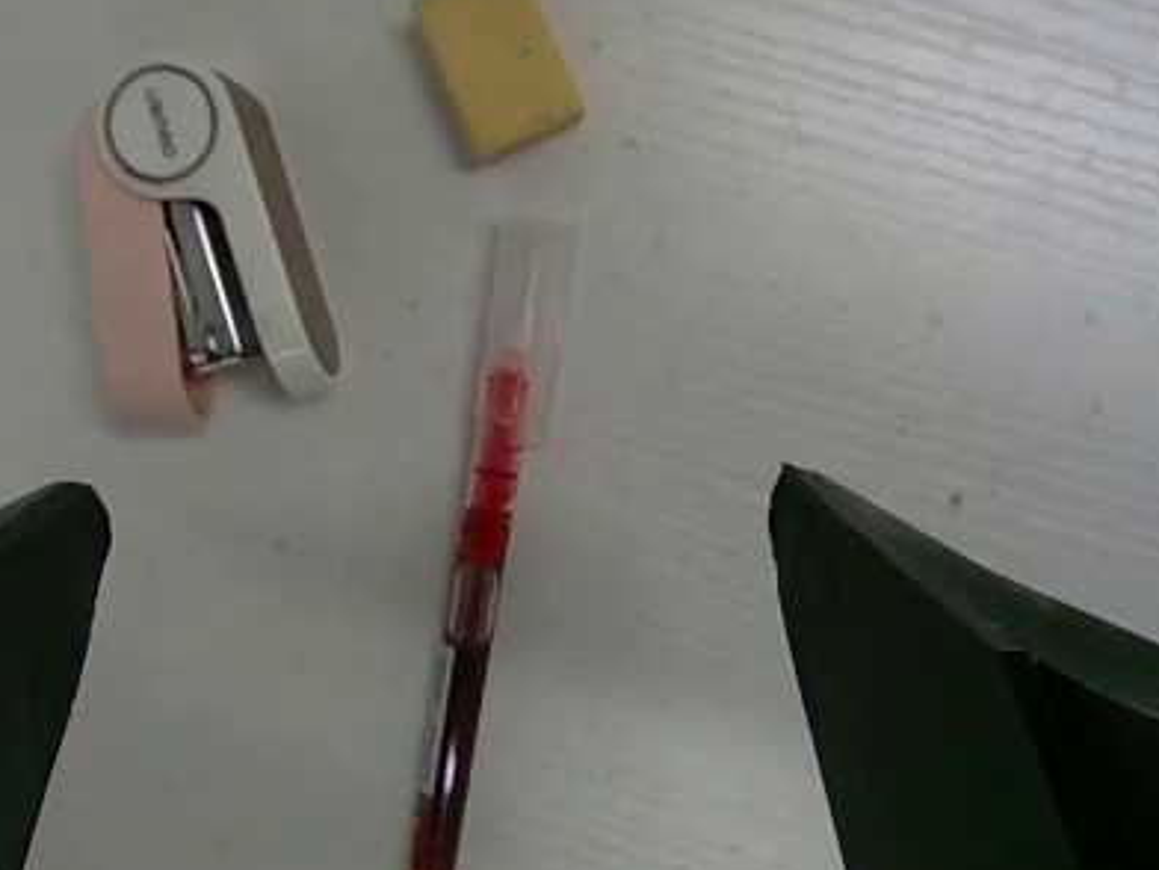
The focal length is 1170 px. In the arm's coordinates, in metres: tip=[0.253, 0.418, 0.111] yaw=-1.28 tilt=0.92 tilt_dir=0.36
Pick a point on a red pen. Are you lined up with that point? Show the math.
Red pen: at (533, 270)
Spot straight below the gripper: (482, 467)
Error right in the image ≈ 0.010 m
Error up in the image ≈ 0.038 m
Image right, in the arm's axes = (cos(yaw), sin(yaw)) = (cos(-1.28), sin(-1.28)) = (0.287, -0.958)
Image up, in the arm's axes = (-sin(yaw), cos(yaw)) = (0.958, 0.287)
Move = error right · image right + error up · image up = 0.010 · (0.287, -0.958) + 0.038 · (0.958, 0.287) = (0.039, 0.001) m
Target = tip + move = (0.253, 0.418) + (0.039, 0.001) = (0.292, 0.419) m
Length of the move = √(0.039² + 0.001²) = 0.039 m
Lined up (within 0.02 m)? 0.039 ≥ 0.02, so no
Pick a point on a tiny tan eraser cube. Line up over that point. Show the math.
Tiny tan eraser cube: at (486, 31)
Spot straight below the gripper: (482, 467)
Error right in the image ≈ 0.002 m
Error up in the image ≈ 0.080 m
Image right, in the arm's axes = (cos(yaw), sin(yaw)) = (cos(-1.28), sin(-1.28)) = (0.287, -0.958)
Image up, in the arm's axes = (-sin(yaw), cos(yaw)) = (0.958, 0.287)
Move = error right · image right + error up · image up = 0.002 · (0.287, -0.958) + 0.080 · (0.958, 0.287) = (0.077, 0.021) m
Target = tip + move = (0.253, 0.418) + (0.077, 0.021) = (0.330, 0.439) m
Length of the move = √(0.077² + 0.021²) = 0.080 m
Lined up to begin with (within 0.02 m)? 0.080 ≥ 0.02, so no
